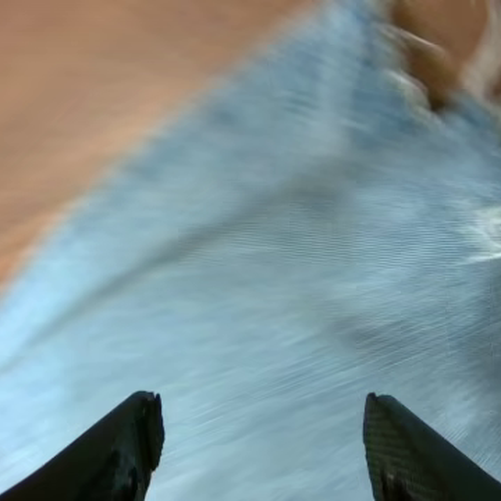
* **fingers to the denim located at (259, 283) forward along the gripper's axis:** 66mm
